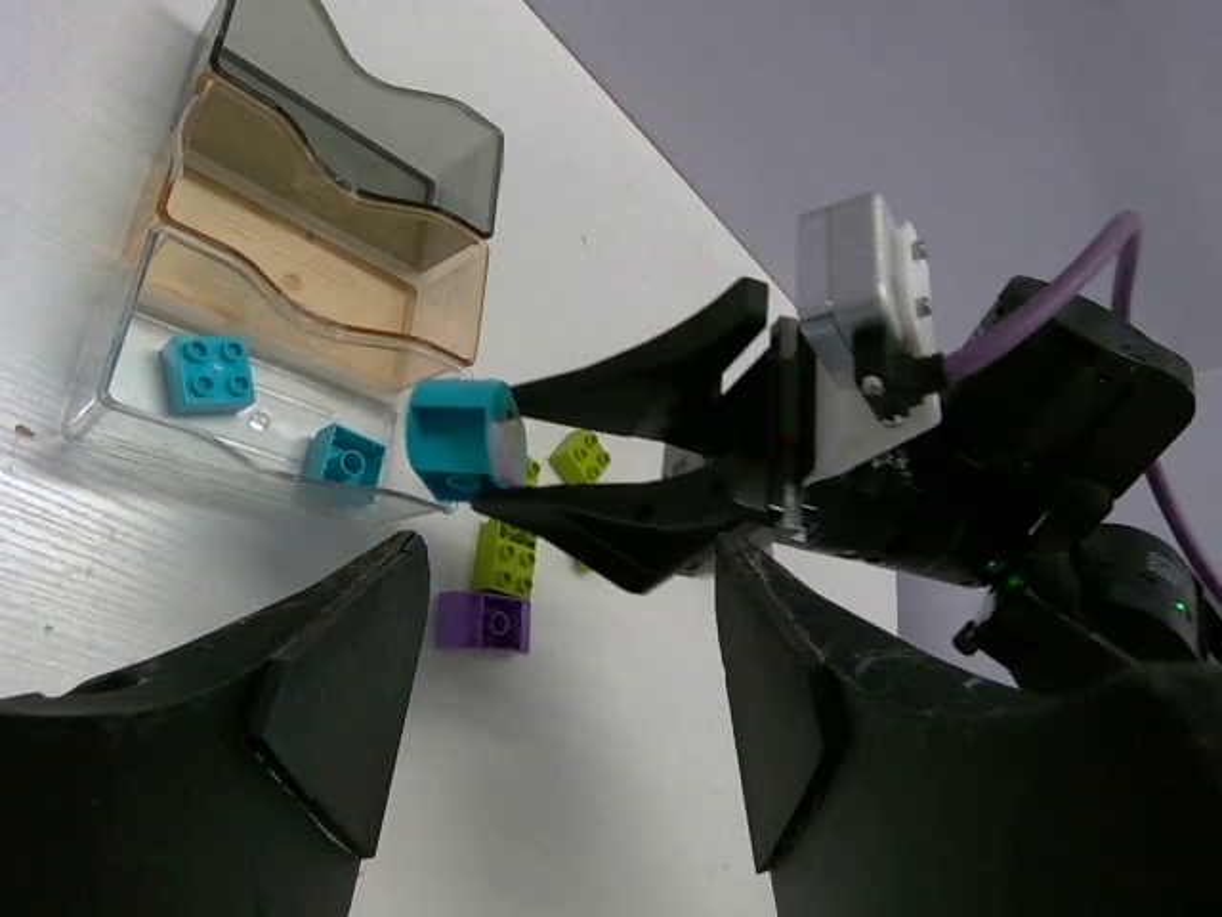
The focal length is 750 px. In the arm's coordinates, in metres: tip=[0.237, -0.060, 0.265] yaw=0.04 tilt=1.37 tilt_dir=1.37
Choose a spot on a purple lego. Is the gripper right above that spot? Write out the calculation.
Purple lego: at (472, 619)
Where the gripper would land: (120, 653)
Error right in the image ≈ 0.166 m
Error up in the image ≈ 0.034 m
Image right, in the arm's axes = (cos(yaw), sin(yaw)) = (cos(0.04), sin(0.04)) = (0.999, 0.040)
Image up, in the arm's axes = (-sin(yaw), cos(yaw)) = (-0.040, 0.999)
Move = error right * image right + error up * image up = 0.166 * (0.999, 0.040) + 0.034 * (-0.040, 0.999) = (0.164, 0.041) m
Goal = tip + move = (0.237, -0.060) + (0.164, 0.041) = (0.401, -0.019) m
Length of the move = sqrt(0.164^2 + 0.041^2) = 0.169 m
Lined up (within 0.02 m)? 0.169 >= 0.02, so no
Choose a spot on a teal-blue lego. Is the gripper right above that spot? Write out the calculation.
Teal-blue lego: at (464, 425)
Where the gripper would land: (120, 653)
Error right in the image ≈ 0.051 m
Error up in the image ≈ 0.075 m
Image right, in the arm's axes = (cos(yaw), sin(yaw)) = (cos(0.04), sin(0.04)) = (0.999, 0.040)
Image up, in the arm's axes = (-sin(yaw), cos(yaw)) = (-0.040, 0.999)
Move = error right * image right + error up * image up = 0.051 * (0.999, 0.040) + 0.075 * (-0.040, 0.999) = (0.048, 0.077) m
Goal = tip + move = (0.237, -0.060) + (0.048, 0.077) = (0.285, 0.017) m
Length of the move = sqrt(0.048^2 + 0.077^2) = 0.091 m
Lined up (within 0.02 m)? 0.091 >= 0.02, so no
